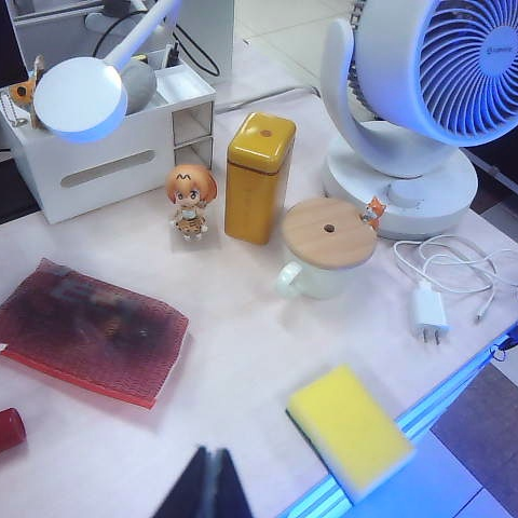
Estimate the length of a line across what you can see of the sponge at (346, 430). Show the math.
True span: about 7.0 cm
Opposite edges: (319, 453), (378, 406)
Apparent span = sqrt((378 - 319)^2 + (453 - 406)^2) = 75 px
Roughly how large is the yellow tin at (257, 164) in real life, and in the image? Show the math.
True span: about 15.4 cm
Opposite edges: (245, 240), (266, 113)
Apparent span = sqrt((266 - 245)^2 + (240 - 113)^2) = 129 px
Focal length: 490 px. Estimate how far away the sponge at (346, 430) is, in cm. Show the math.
Distance from the camera = focal length * true span / apparent span = 490 * 7.0 / 75 = 45.7 cm
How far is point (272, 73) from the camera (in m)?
0.896
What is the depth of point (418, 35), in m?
0.446
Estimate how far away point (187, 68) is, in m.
0.647
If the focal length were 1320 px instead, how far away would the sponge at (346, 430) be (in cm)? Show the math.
Distance from the camera = focal length * true span / apparent span = 1320 * 7.0 / 75 = 123.2 cm
